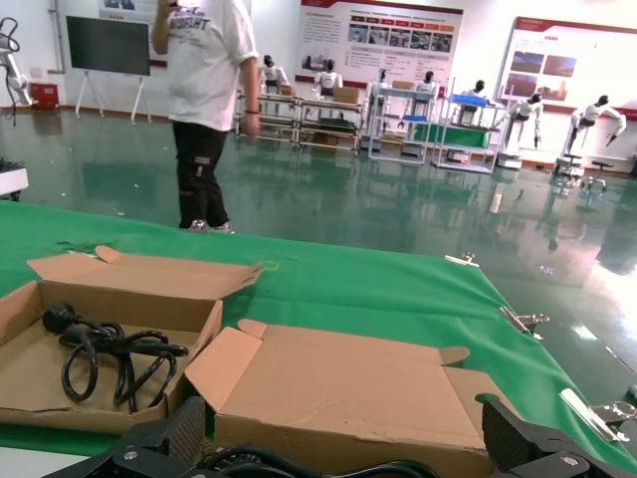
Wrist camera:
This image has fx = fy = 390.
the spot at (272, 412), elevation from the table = 4.5 cm.
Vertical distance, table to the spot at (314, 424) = 4.7 cm.
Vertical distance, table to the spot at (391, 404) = 3.7 cm.
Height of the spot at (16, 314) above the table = 2.9 cm.
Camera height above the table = 31.2 cm.
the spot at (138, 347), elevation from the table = 4.7 cm.
